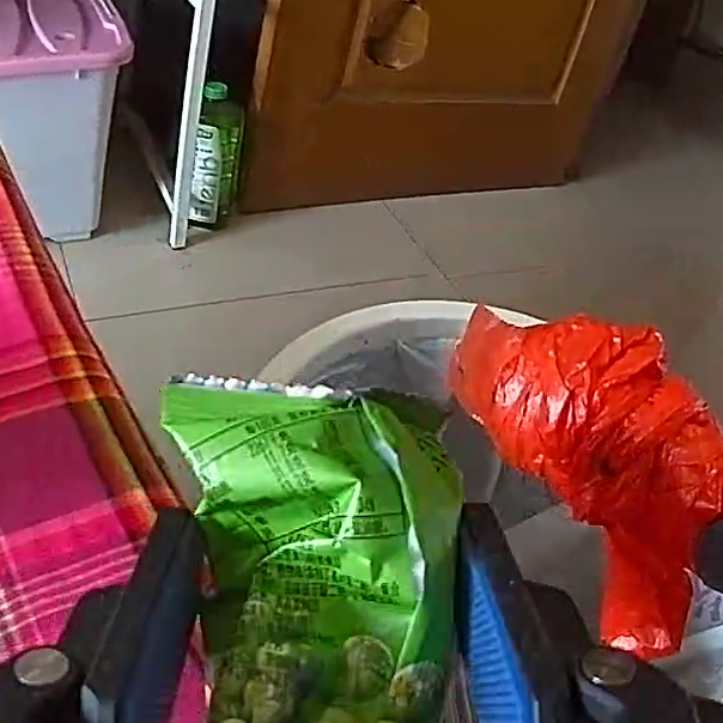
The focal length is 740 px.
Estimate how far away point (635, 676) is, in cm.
7.4
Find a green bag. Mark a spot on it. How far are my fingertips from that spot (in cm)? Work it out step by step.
Where the fingertips would meet: pixel (319, 527), depth ≈ 13.1 cm
Green bag: pixel (328, 514), depth ≈ 10.6 cm
Ahead = object depth - fingertip depth = 10.6 - 13.1 = -2.5 cm
Right of the fingertips ≈ 0.1 cm
Down from the fingertips ≈ -0.9 cm
Total distance = √(ahead² + right² + down²) = √((-2.5)² + 0.1² + (-0.9)²) = 2.7 cm
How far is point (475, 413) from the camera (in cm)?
19.7
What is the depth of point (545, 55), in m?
1.27
